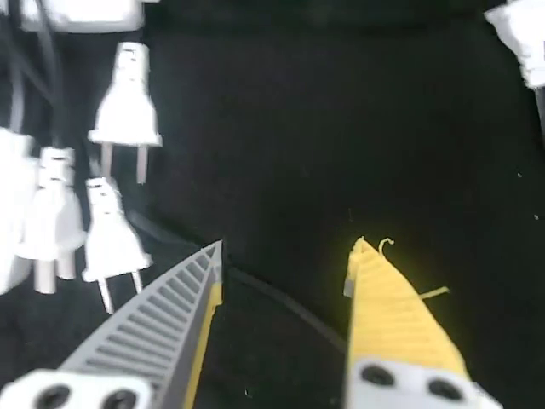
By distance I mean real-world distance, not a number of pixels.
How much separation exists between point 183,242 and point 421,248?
105 millimetres

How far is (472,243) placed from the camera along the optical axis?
17.7 cm

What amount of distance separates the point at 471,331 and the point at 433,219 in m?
0.057

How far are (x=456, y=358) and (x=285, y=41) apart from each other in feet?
0.414

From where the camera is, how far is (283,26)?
156 millimetres

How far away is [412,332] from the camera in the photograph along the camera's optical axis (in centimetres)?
9.1

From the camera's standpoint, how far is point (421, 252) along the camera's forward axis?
0.174m

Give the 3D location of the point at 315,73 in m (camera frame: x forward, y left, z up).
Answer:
(0.159, -0.022, 0.051)

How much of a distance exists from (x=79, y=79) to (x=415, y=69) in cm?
13.5

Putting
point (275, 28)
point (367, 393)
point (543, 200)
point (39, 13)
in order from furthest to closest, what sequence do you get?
1. point (543, 200)
2. point (275, 28)
3. point (39, 13)
4. point (367, 393)

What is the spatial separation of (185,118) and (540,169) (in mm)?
160

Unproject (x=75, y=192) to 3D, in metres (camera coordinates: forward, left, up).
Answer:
(0.144, 0.069, 0.002)

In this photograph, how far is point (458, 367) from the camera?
8.0 cm

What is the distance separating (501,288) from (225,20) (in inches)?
6.71

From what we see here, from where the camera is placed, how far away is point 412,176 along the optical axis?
170 millimetres

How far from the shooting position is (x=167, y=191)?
15.7 centimetres

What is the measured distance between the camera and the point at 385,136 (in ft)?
0.545

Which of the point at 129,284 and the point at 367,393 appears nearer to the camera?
the point at 367,393

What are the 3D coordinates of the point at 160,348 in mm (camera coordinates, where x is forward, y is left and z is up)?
(84, 22, -32)

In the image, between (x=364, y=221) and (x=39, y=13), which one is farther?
(x=364, y=221)

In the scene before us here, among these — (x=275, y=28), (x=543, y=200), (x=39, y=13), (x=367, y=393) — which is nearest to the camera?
(x=367, y=393)

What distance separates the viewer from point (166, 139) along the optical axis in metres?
0.155

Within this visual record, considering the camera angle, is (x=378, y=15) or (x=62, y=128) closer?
(x=62, y=128)
